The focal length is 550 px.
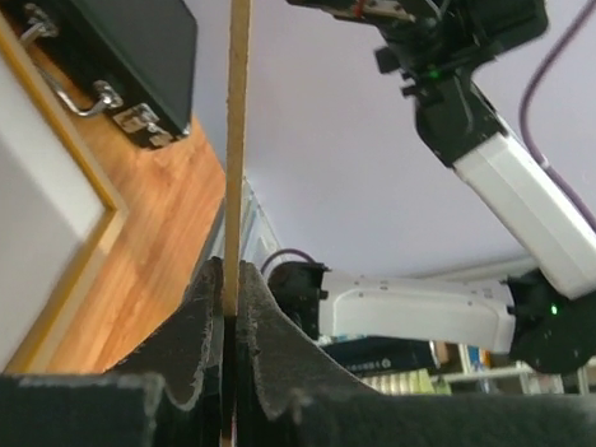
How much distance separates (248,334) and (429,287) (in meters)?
0.537

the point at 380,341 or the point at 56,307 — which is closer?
the point at 56,307

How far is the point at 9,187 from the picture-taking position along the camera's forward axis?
40.7 cm

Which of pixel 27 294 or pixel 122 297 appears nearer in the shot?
pixel 27 294

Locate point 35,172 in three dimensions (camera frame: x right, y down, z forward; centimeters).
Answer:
(-21.9, -4.2, 43.6)

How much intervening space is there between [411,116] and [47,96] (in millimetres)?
532

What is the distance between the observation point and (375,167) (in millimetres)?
877

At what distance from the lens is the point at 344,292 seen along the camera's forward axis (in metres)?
0.603

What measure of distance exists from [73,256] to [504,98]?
0.614m

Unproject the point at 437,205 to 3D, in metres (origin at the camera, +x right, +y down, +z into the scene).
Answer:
(0.219, -0.029, 0.907)

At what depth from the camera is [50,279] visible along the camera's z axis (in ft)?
1.409

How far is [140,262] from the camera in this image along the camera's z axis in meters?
0.562

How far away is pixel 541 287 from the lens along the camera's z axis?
57.5cm

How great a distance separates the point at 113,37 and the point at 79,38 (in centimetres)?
3.2

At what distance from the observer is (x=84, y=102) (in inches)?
20.64

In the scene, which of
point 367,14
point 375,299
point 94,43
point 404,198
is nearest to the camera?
point 367,14

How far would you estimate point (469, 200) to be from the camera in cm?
89.8

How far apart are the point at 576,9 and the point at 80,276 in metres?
0.672

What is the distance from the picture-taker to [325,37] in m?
0.762

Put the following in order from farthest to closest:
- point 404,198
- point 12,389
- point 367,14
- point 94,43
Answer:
point 404,198 → point 94,43 → point 367,14 → point 12,389

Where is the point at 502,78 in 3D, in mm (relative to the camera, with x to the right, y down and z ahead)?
(274, -197, 772)

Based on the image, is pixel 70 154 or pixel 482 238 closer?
pixel 70 154

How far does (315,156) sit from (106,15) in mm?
449
